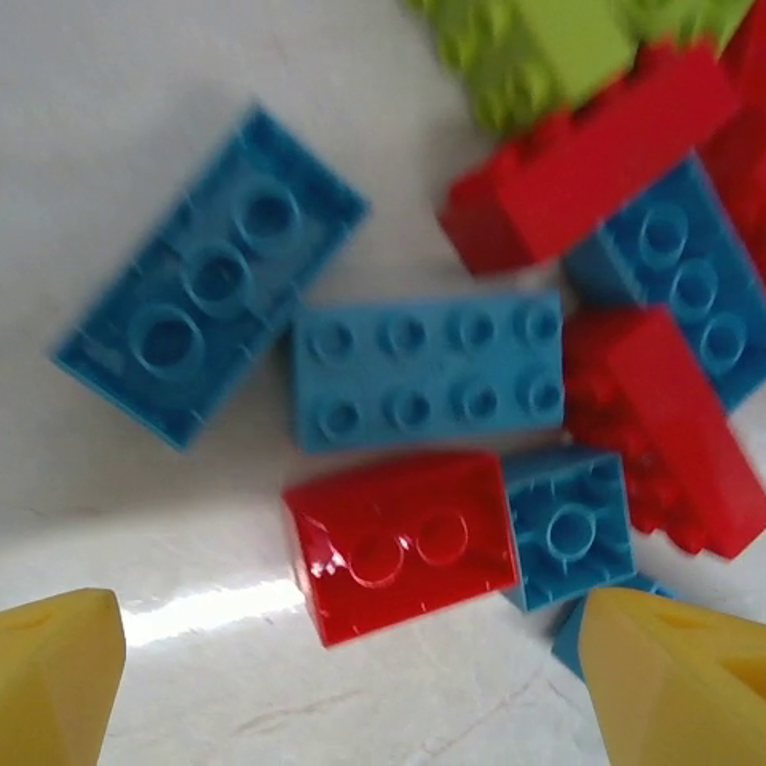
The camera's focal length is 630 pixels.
Operator: Looking from the camera, where would a wedge on the studded blue brick near x=567, y=490 stop it from drifting sideways into the square red lego near x=404, y=535, left or right?
Robot: left
Operator: Which side of the square red lego near x=404, y=535 would I tap, right or left as seen in the image, to move it farther from the studded blue brick near x=567, y=490?
Robot: right
